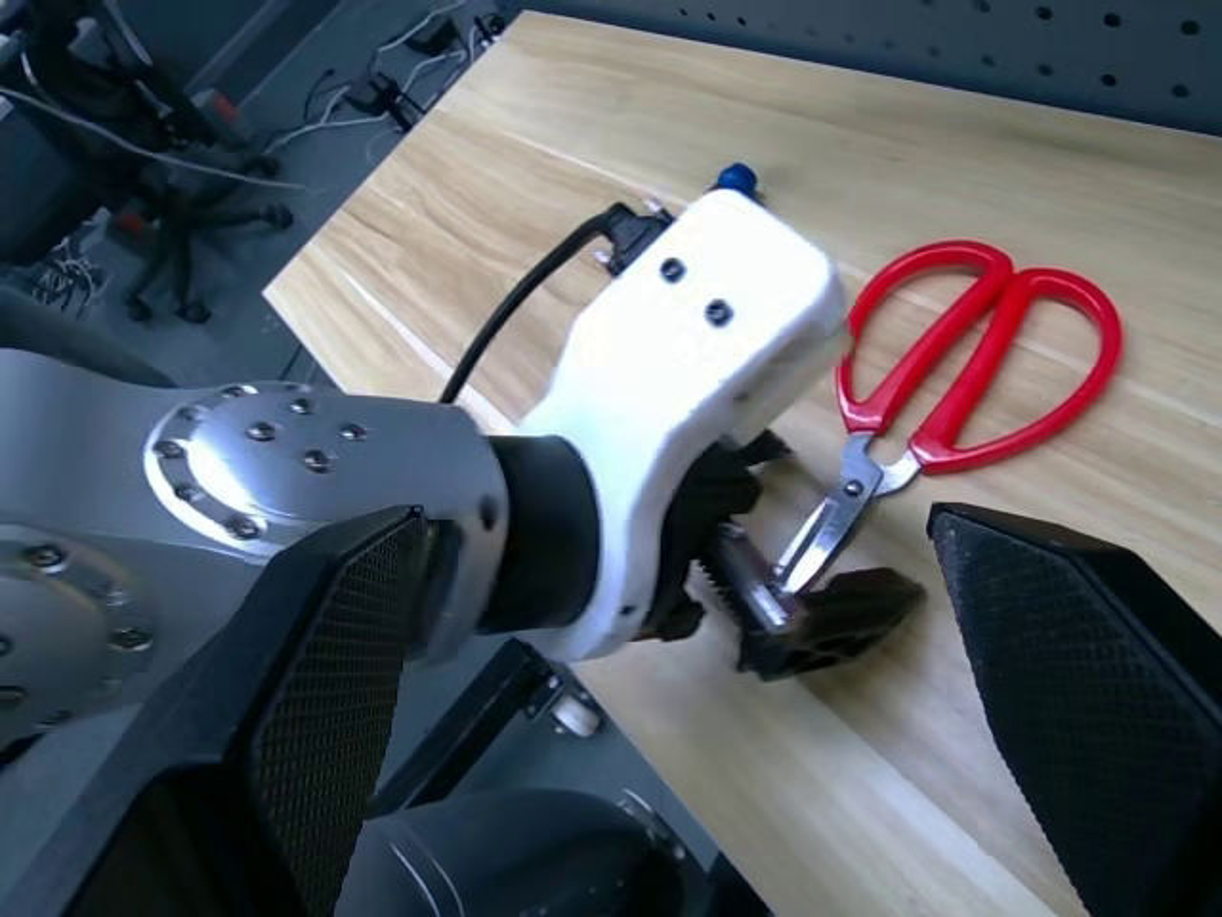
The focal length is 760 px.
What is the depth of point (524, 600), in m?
0.17
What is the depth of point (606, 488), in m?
0.17
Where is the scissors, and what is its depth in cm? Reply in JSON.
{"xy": [1003, 291], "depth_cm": 27.5}
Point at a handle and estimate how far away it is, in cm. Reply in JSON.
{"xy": [930, 444], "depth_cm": 25.6}
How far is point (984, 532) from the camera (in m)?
0.09
